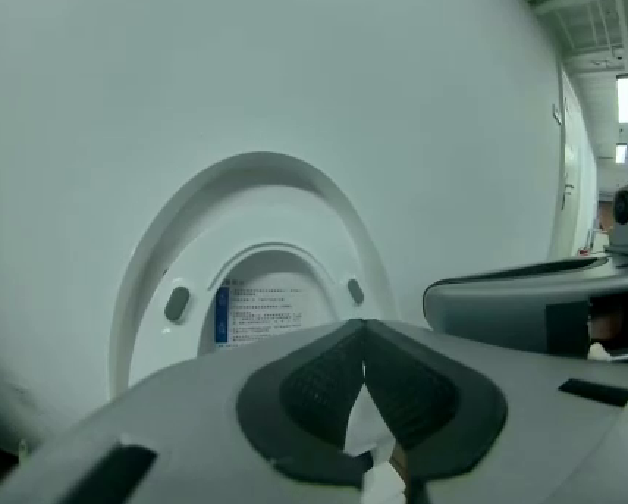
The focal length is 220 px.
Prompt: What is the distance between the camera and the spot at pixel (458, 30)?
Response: 36.6 cm or so.

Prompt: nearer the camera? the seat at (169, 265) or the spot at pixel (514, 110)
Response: Closer: the seat at (169, 265)

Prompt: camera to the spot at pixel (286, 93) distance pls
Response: It's roughly 29.7 cm from the lens.

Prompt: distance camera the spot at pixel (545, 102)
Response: I'd say 66.2 cm.

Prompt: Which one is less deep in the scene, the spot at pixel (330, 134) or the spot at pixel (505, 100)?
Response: The spot at pixel (330, 134) is closest.

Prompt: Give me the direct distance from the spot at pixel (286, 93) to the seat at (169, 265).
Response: approx 29.8 cm

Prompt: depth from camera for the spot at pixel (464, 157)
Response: It's about 47.7 cm away.

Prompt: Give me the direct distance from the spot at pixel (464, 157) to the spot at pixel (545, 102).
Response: Just about 111.5 cm.

